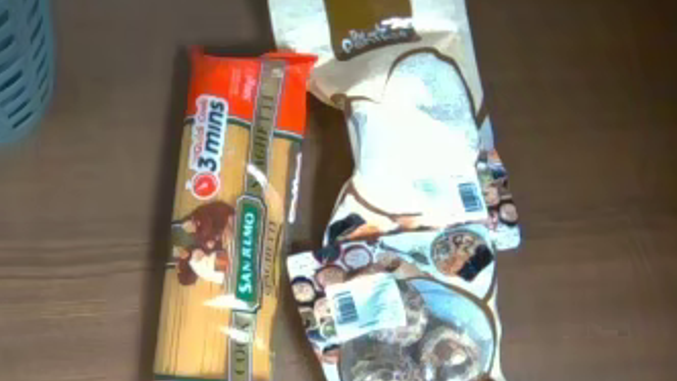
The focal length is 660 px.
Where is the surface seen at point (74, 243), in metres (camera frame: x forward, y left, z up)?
(0.448, 0.188, -0.037)

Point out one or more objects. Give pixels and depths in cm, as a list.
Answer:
- pasta packet [227,269]: 43.4 cm

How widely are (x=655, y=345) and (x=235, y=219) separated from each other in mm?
346

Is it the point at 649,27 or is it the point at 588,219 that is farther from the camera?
the point at 649,27

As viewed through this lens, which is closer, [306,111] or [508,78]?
[306,111]

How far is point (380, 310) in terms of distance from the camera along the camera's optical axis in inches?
18.36

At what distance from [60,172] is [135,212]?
63 mm

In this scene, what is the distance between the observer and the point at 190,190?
0.446m

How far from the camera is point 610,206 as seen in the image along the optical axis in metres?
0.573

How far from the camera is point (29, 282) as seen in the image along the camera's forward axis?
1.416 feet

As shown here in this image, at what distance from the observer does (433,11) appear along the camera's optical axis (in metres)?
0.552

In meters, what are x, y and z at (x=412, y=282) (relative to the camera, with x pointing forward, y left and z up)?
(0.480, -0.051, -0.066)

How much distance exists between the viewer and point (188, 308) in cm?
42.3

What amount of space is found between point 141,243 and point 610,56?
425mm

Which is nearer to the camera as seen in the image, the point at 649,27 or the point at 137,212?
the point at 137,212

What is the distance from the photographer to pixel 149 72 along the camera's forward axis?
0.498 meters

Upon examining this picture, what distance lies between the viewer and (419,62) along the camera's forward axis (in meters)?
0.531

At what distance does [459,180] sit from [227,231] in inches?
7.21
